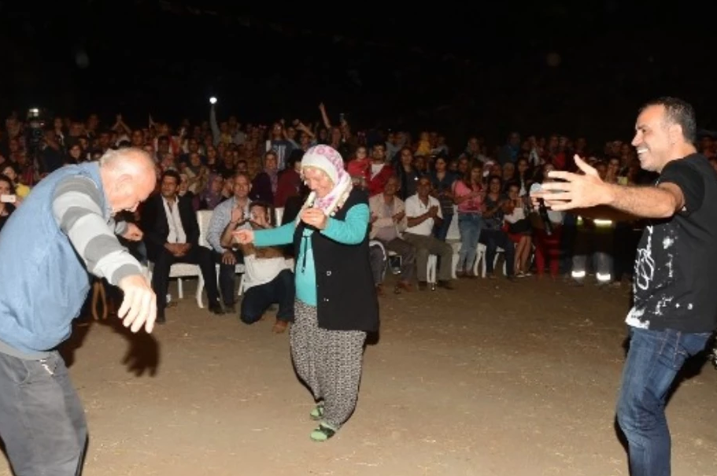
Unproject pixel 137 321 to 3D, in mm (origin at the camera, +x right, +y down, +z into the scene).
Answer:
(-793, 299, 2420)

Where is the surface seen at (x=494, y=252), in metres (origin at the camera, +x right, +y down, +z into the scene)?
(2.26, 0.24, 11.45)

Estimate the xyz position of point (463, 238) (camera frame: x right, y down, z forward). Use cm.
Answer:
(169, 2, 1103)

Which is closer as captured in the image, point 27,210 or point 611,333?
point 27,210

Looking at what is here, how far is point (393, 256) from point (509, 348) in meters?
3.33

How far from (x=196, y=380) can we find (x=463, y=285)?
5.50 m

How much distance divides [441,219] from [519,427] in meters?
5.86

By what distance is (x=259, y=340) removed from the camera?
713 centimetres

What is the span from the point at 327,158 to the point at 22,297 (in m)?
2.07

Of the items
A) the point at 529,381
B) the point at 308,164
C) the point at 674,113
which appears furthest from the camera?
the point at 529,381

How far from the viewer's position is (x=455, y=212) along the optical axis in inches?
431

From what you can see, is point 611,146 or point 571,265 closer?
point 571,265

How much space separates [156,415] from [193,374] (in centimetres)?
95

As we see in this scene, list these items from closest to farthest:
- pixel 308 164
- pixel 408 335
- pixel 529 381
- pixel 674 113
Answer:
pixel 674 113 < pixel 308 164 < pixel 529 381 < pixel 408 335

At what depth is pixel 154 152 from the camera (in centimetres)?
1157

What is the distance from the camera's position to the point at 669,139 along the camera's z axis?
10.7ft

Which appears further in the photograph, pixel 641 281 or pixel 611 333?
pixel 611 333

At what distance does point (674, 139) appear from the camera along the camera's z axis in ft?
10.7

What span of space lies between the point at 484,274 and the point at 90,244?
9.26 metres

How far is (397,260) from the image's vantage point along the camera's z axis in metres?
10.6

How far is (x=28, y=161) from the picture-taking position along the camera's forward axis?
35.0 feet

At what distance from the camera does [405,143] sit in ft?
46.7

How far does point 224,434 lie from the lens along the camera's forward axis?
186 inches
